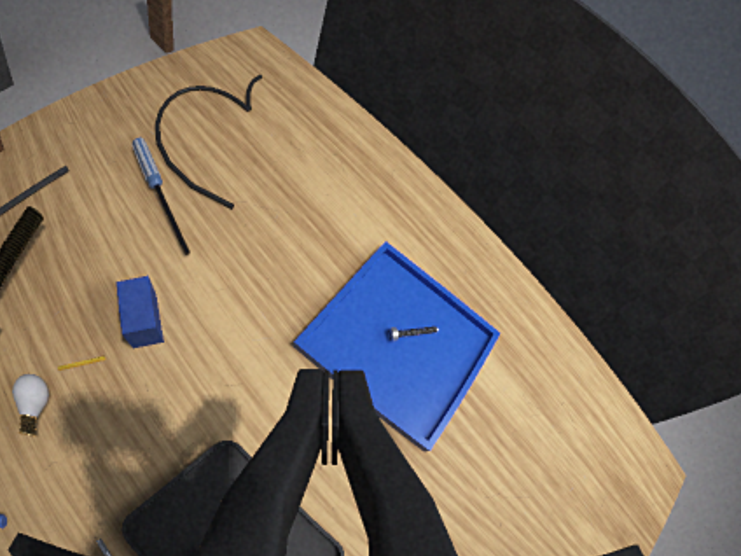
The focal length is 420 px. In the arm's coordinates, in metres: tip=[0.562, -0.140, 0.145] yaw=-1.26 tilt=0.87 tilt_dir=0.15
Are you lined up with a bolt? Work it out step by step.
Bolt: pixel (406, 333)
Spot straight below the gripper: (283, 437)
Offset right in the image ≈ 0.091 m
Offset up in the image ≈ 0.083 m
Image right, in the arm's axes = (cos(yaw), sin(yaw)) = (cos(-1.26), sin(-1.26)) = (0.306, -0.952)
Image up, in the arm's axes = (-sin(yaw), cos(yaw)) = (0.952, 0.306)
Move = offset right * image right + offset up * image up = 0.091 * (0.306, -0.952) + 0.083 * (0.952, 0.306) = (0.107, -0.061) m
Goal = tip + move = (0.562, -0.140) + (0.107, -0.061) = (0.669, -0.201) m
Length of the move = sqrt(0.107^2 + (-0.061)^2) = 0.123 m
Lined up (within 0.02 m)? 0.123 >= 0.02, so no
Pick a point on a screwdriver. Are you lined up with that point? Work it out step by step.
Screwdriver: pixel (156, 184)
Spot straight below the gripper: (283, 437)
Offset right in the image ≈ -0.130 m
Offset up in the image ≈ 0.199 m
Image right, in the arm's axes = (cos(yaw), sin(yaw)) = (cos(-1.26), sin(-1.26)) = (0.306, -0.952)
Image up, in the arm's axes = (-sin(yaw), cos(yaw)) = (0.952, 0.306)
Move = offset right * image right + offset up * image up = -0.130 * (0.306, -0.952) + 0.199 * (0.952, 0.306) = (0.150, 0.185) m
Goal = tip + move = (0.562, -0.140) + (0.150, 0.185) = (0.712, 0.045) m
Length of the move = sqrt(0.150^2 + 0.185^2) = 0.238 m
Lined up (within 0.02 m)? 0.238 >= 0.02, so no
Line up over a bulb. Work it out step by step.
Bulb: pixel (30, 401)
Spot straight below the gripper: (283, 437)
Offset right in the image ≈ -0.181 m
Offset up in the image ≈ -0.005 m (as if seen from straight overhead; perspective puts the point's pixel above the landing spot)
Image right, in the arm's axes = (cos(yaw), sin(yaw)) = (cos(-1.26), sin(-1.26)) = (0.306, -0.952)
Image up, in the arm's axes = (-sin(yaw), cos(yaw)) = (0.952, 0.306)
Move = offset right * image right + offset up * image up = -0.181 * (0.306, -0.952) + (-0.005) * (0.952, 0.306) = (-0.060, 0.171) m
Goal = tip + move = (0.562, -0.140) + (-0.060, 0.171) = (0.502, 0.031) m
Length of the move = sqrt((-0.060)^2 + 0.171^2) = 0.181 m
Lined up already (within 0.02 m)? 0.181 >= 0.02, so no
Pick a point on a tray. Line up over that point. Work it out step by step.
Tray: pixel (191, 509)
Spot straight below the gripper: (283, 437)
Offset right in the image ≈ -0.061 m
Offset up in the image ≈ -0.058 m
Image right, in the arm's axes = (cos(yaw), sin(yaw)) = (cos(-1.26), sin(-1.26)) = (0.306, -0.952)
Image up, in the arm's axes = (-sin(yaw), cos(yaw)) = (0.952, 0.306)
Move = offset right * image right + offset up * image up = -0.061 * (0.306, -0.952) + (-0.058) * (0.952, 0.306) = (-0.074, 0.040) m
Goal = tip + move = (0.562, -0.140) + (-0.074, 0.040) = (0.488, -0.100) m
Length of the move = sqrt((-0.074)^2 + 0.040^2) = 0.084 m
Lined up already (within 0.02 m)? 0.084 >= 0.02, so no
